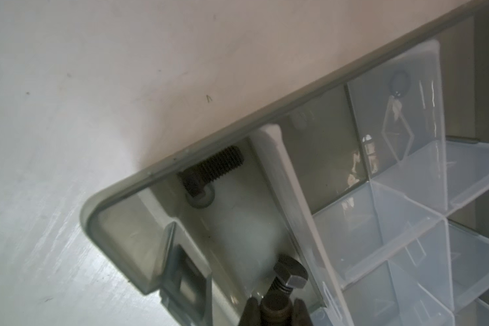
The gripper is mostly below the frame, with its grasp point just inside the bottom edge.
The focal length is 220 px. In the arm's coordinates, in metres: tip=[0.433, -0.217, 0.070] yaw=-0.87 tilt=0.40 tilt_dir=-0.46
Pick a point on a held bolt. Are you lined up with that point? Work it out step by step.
Held bolt: pixel (289, 275)
Going straight down, the gripper lands at: (275, 314)
Gap right in the image ~ 0.021 m
Gap up in the image ~ -0.008 m (as if seen from straight overhead; perspective puts the point's pixel above the landing spot)
Image right, in the arm's axes = (cos(yaw), sin(yaw)) = (cos(-0.87), sin(-0.87)) = (0.645, -0.764)
Image up, in the arm's axes = (-sin(yaw), cos(yaw)) = (0.764, 0.645)
Move = gap right * image right + gap up * image up = 0.021 * (0.645, -0.764) + (-0.008) * (0.764, 0.645) = (0.007, -0.021) m
New position = tip + move = (0.433, -0.217) + (0.007, -0.021) = (0.440, -0.238) m
Length of the move = sqrt(0.007**2 + (-0.021)**2) = 0.022 m
Lined up (within 0.02 m)? 0.022 >= 0.02, so no
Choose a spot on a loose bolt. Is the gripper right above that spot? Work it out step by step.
Loose bolt: pixel (211, 171)
Going straight down, the gripper lands at: (275, 314)
Gap right in the image ~ -0.017 m
Gap up in the image ~ 0.051 m
Image right, in the arm's axes = (cos(yaw), sin(yaw)) = (cos(-0.87), sin(-0.87)) = (0.645, -0.764)
Image up, in the arm's axes = (-sin(yaw), cos(yaw)) = (0.764, 0.645)
Move = gap right * image right + gap up * image up = -0.017 * (0.645, -0.764) + 0.051 * (0.764, 0.645) = (0.028, 0.046) m
New position = tip + move = (0.433, -0.217) + (0.028, 0.046) = (0.461, -0.171) m
Length of the move = sqrt(0.028**2 + 0.046**2) = 0.054 m
Lined up (within 0.02 m)? 0.054 >= 0.02, so no
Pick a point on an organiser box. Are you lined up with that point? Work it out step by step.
Organiser box: pixel (122, 236)
Going straight down, the gripper lands at: (275, 314)
Gap right in the image ~ -0.053 m
Gap up in the image ~ 0.037 m
Image right, in the arm's axes = (cos(yaw), sin(yaw)) = (cos(-0.87), sin(-0.87)) = (0.645, -0.764)
Image up, in the arm's axes = (-sin(yaw), cos(yaw)) = (0.764, 0.645)
Move = gap right * image right + gap up * image up = -0.053 * (0.645, -0.764) + 0.037 * (0.764, 0.645) = (-0.006, 0.064) m
New position = tip + move = (0.433, -0.217) + (-0.006, 0.064) = (0.427, -0.153) m
Length of the move = sqrt((-0.006)**2 + 0.064**2) = 0.064 m
Lined up (within 0.02 m)? 0.064 >= 0.02, so no
